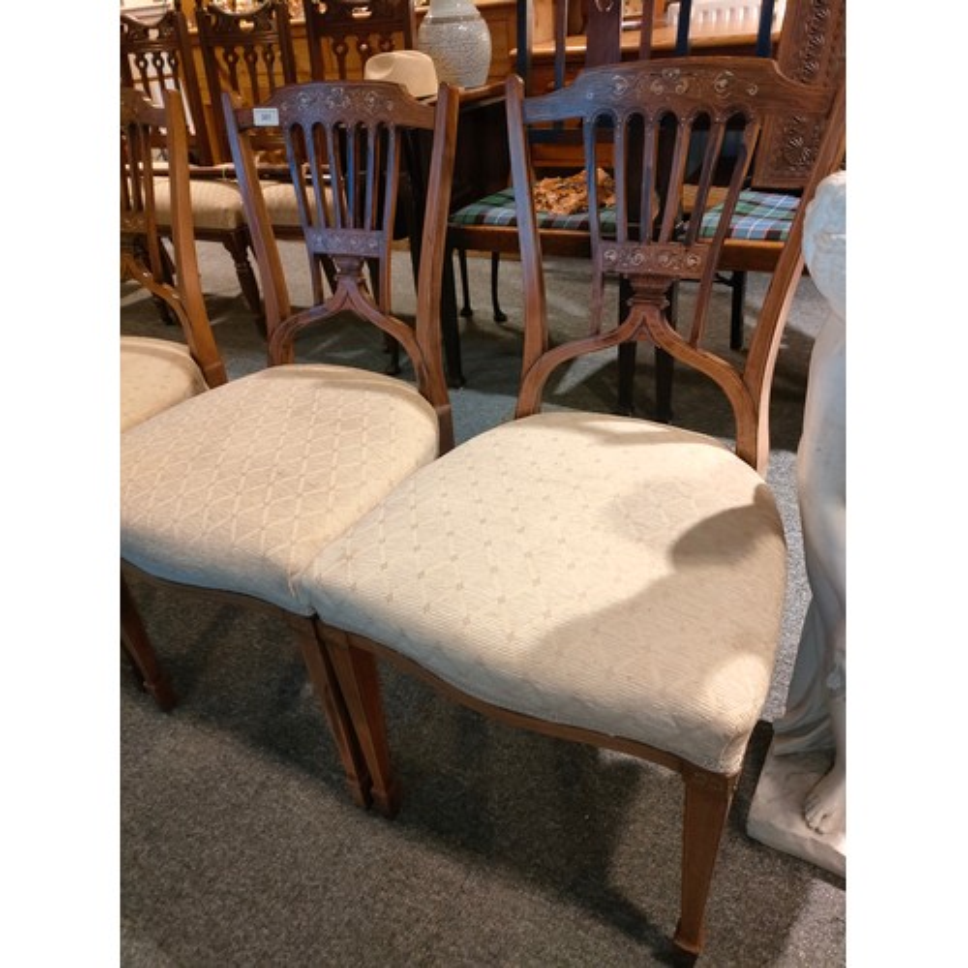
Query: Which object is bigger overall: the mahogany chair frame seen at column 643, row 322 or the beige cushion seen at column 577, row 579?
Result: the mahogany chair frame
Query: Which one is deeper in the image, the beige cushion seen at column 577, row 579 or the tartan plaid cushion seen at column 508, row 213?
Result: the tartan plaid cushion
